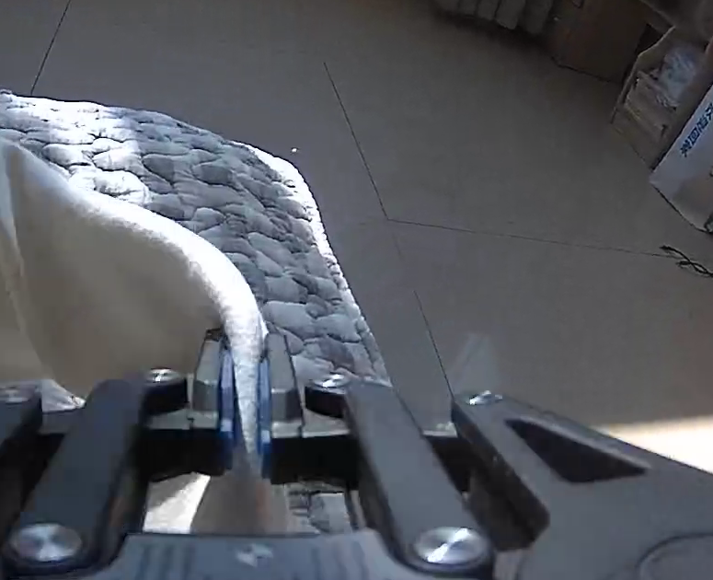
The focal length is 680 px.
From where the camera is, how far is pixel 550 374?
966 mm

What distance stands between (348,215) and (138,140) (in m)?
0.771

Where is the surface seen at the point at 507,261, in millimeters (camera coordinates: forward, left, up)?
(1149, -257, 44)

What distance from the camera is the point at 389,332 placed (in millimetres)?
927

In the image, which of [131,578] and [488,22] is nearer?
[131,578]

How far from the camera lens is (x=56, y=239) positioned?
6.05 inches

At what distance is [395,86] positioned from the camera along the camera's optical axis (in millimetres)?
1548

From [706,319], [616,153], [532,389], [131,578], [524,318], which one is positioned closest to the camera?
[131,578]

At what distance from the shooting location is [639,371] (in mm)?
1036

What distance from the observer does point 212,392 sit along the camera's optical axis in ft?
0.329

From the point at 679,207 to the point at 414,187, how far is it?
76.7 centimetres

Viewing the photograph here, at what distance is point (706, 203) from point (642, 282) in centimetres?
42.1

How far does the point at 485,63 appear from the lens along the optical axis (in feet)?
6.124

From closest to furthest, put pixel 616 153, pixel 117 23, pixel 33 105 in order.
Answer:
pixel 33 105 < pixel 117 23 < pixel 616 153

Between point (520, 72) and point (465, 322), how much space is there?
120.0 centimetres

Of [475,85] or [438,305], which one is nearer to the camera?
[438,305]

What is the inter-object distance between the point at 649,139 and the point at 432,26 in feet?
2.474

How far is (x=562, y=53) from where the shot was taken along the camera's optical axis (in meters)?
2.079

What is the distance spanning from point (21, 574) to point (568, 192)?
1.477 metres

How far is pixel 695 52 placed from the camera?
161.9 centimetres

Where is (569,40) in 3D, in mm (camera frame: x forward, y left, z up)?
(2060, -717, 779)

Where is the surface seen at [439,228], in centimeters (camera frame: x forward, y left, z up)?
(115.5, -14.1, 10.1)

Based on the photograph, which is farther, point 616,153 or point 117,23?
point 616,153
